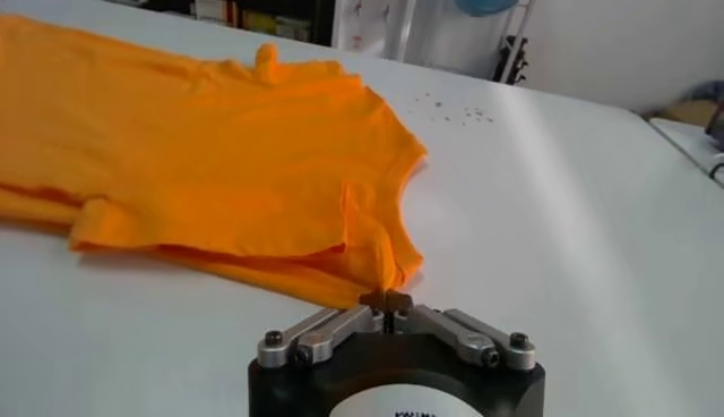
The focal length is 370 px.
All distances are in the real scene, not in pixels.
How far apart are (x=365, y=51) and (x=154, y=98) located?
1.282m

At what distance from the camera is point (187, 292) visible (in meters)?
0.210

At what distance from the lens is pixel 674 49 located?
1703 millimetres

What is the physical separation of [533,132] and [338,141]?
264 millimetres

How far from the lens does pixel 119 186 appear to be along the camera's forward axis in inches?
10.52

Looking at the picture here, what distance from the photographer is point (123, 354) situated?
0.586 ft

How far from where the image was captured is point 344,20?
143.6 centimetres

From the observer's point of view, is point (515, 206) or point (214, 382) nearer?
point (214, 382)

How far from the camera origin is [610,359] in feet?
0.729

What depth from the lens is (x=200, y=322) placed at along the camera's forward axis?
19.8 centimetres

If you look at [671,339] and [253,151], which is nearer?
[671,339]

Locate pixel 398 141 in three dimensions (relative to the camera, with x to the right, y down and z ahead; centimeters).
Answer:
(3.3, -7.0, 37.7)

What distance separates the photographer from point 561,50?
1758mm

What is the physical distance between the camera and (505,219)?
316mm

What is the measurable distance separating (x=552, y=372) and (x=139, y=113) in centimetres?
39.8

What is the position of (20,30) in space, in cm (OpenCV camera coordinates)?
(-41.7, -21.7, 44.6)

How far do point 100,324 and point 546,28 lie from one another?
2.021 m

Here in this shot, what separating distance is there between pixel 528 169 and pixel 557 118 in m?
0.186

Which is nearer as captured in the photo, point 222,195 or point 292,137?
point 222,195

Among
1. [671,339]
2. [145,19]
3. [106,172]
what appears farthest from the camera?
[145,19]

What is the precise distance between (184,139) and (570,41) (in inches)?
76.34

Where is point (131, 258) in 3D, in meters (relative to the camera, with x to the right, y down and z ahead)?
(-0.142, 0.029, 0.223)

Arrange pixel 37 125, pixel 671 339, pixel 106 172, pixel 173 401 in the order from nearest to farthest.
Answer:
pixel 173 401, pixel 671 339, pixel 106 172, pixel 37 125
